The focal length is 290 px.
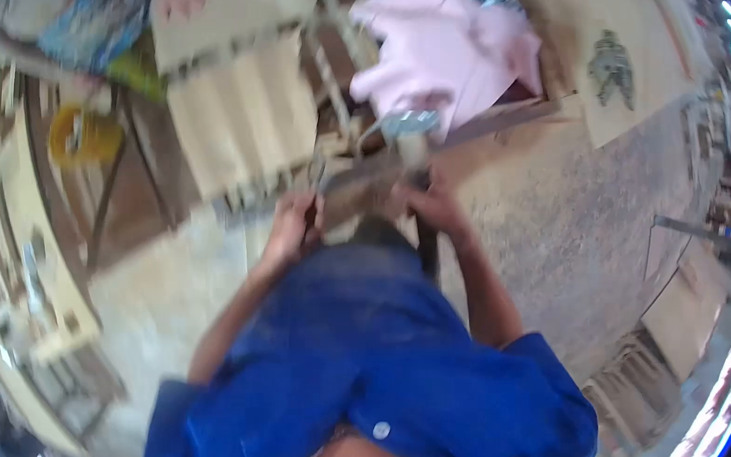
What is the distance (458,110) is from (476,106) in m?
0.060

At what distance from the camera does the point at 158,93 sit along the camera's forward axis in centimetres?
88.4

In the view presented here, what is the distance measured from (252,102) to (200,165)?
19.4 cm

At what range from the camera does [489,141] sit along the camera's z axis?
140.0 centimetres

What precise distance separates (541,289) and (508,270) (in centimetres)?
37.1

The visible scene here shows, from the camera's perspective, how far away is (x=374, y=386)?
0.663ft

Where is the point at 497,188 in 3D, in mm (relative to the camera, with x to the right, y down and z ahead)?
(729, -211, 1460)

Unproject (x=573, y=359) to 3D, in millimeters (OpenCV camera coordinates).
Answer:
(2156, 1354, 2151)

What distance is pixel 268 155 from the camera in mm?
607

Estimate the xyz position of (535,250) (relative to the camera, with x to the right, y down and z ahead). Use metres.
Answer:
(1.067, 0.143, 1.573)

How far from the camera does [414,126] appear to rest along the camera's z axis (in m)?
0.369

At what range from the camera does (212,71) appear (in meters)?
0.543

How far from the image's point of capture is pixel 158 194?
3.739 feet

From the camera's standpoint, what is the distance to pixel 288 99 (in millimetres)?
582

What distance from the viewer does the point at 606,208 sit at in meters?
1.623

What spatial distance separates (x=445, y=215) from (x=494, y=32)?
0.402 m

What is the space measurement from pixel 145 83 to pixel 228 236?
0.800 meters
